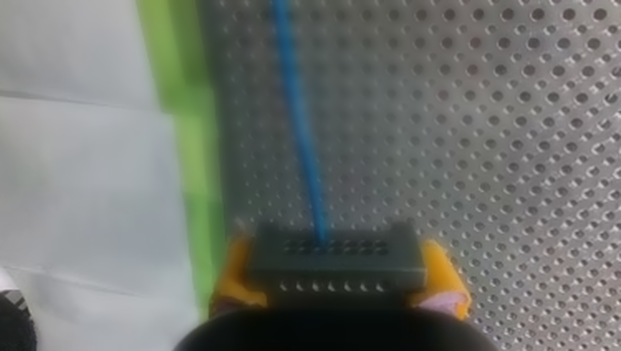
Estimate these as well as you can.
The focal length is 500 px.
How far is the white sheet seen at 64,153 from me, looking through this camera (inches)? 20.1 in
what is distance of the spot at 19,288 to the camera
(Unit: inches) 26.4 in
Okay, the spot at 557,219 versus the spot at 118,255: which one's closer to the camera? the spot at 557,219
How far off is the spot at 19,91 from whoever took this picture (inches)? 19.1 in
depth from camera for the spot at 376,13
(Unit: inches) 14.6 in
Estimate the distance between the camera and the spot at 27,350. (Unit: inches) 26.5 in
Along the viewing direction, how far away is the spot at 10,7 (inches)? 17.4 in
